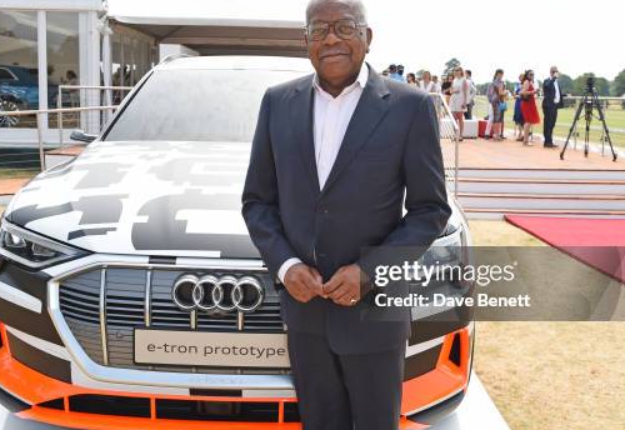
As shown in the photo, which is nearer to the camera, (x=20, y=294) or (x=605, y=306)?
(x=20, y=294)

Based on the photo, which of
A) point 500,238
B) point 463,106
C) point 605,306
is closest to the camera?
point 605,306

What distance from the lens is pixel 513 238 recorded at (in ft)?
26.4

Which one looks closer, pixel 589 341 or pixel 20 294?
pixel 20 294

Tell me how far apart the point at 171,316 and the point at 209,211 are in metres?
0.43

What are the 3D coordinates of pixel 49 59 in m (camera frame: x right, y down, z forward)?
(-5.31, -3.14, 14.51)

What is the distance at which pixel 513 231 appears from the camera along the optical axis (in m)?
8.41

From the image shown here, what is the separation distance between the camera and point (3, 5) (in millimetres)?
13964

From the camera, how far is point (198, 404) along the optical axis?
2.54 m

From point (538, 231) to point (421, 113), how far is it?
6.57 metres

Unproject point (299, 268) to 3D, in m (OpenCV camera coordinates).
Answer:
(-0.04, 0.15, 2.02)

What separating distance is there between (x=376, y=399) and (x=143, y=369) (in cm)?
84

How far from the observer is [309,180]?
2046 mm

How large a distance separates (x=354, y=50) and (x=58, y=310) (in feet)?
4.46

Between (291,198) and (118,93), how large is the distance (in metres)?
14.7

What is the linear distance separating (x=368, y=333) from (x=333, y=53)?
30.8 inches

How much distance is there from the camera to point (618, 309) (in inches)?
211

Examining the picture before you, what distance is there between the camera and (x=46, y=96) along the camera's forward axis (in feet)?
48.4

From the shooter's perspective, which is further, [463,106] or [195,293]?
[463,106]

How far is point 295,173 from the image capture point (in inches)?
81.2

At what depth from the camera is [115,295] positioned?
8.12 feet

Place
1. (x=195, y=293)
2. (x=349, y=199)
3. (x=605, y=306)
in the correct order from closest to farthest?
(x=349, y=199)
(x=195, y=293)
(x=605, y=306)

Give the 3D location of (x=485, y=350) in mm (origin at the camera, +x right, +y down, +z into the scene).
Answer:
(1034, 810, 4418)
